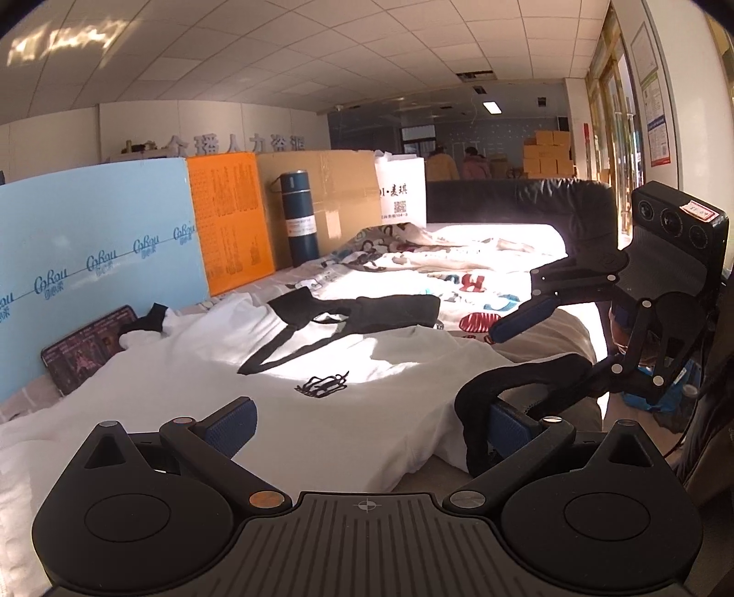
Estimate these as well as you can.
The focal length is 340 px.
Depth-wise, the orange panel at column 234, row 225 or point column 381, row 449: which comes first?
Point column 381, row 449, it seems.
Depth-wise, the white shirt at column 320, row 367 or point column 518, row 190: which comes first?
The white shirt at column 320, row 367, it seems.
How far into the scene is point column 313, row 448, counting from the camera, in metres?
Roughly 0.19 metres.
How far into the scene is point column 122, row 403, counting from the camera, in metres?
Somewhere near 0.26 metres.
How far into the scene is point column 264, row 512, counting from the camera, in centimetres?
Somewhere near 5 centimetres.
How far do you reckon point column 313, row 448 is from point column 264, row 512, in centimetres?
Approximately 14 centimetres.
